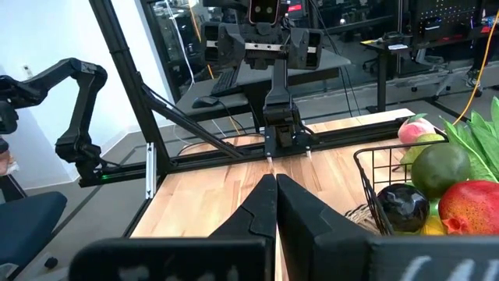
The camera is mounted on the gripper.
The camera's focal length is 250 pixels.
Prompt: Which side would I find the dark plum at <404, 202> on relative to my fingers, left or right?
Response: In the photo, the dark plum at <404, 202> is found to the right of the gripper.

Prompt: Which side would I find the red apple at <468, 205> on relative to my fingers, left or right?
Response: In the photo, the red apple at <468, 205> is found to the right of the gripper.

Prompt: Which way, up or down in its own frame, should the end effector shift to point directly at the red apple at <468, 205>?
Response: In the tool frame, the vertical direction toward the red apple at <468, 205> is down.

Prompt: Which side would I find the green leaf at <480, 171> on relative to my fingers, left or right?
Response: In the photo, the green leaf at <480, 171> is found to the right of the gripper.

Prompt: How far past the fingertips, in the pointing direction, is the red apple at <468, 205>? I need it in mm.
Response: The remaining forward travel before the fingers are even with the red apple at <468, 205> is 128 mm.

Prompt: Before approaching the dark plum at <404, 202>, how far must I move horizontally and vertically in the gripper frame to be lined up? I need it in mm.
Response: The sideways and vertical offset from the gripper's axis to the dark plum at <404, 202> is 174 mm to the right and 125 mm down.

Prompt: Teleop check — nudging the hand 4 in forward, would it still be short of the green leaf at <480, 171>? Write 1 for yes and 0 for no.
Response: 1

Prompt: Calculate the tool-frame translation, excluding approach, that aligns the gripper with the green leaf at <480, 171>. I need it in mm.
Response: To center the green leaf at <480, 171> on the tool axis, the gripper moves 288 mm to the right and 99 mm down.

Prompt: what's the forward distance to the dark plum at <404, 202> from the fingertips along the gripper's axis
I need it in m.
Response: Along where the gripper points, the separation between its tips and the dark plum at <404, 202> is 0.169 m.

